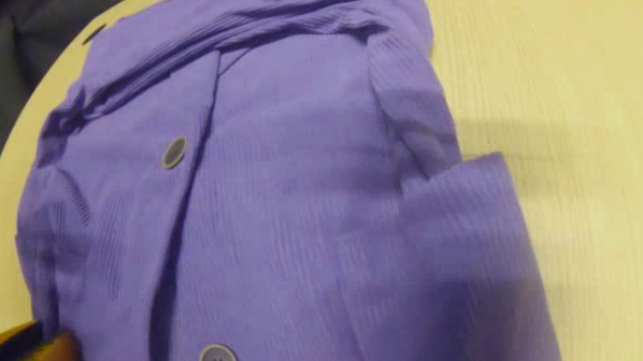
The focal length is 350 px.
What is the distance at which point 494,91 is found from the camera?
0.525 ft

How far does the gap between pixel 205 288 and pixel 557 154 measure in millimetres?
181

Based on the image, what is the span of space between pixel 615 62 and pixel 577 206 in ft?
0.41

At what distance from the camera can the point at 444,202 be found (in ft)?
0.41

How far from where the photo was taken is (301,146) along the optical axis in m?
0.17

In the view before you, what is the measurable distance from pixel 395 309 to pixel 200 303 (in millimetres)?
92

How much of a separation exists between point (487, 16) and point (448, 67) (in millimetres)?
65

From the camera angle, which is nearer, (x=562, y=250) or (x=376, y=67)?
(x=562, y=250)

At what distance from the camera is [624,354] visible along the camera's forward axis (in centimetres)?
8.4

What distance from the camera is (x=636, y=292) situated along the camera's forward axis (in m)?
0.09

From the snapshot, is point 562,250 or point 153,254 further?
point 153,254

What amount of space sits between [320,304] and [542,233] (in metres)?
0.10

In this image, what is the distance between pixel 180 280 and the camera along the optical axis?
156 millimetres

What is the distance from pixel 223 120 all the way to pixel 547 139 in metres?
0.17

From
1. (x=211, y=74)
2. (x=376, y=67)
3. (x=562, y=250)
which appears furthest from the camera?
(x=211, y=74)

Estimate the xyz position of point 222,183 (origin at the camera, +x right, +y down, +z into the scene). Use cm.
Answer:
(-5.1, 0.0, 17.2)

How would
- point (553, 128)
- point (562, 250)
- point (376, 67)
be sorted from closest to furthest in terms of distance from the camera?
1. point (562, 250)
2. point (553, 128)
3. point (376, 67)

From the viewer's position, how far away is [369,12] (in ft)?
0.63

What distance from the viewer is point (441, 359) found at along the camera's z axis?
10.5 centimetres

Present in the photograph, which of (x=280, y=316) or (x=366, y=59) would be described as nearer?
(x=280, y=316)

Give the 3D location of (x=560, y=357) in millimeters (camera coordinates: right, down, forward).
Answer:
(91, 78, 94)

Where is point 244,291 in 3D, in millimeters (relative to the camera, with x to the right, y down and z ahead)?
(-36, 52, 143)

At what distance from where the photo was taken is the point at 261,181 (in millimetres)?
165
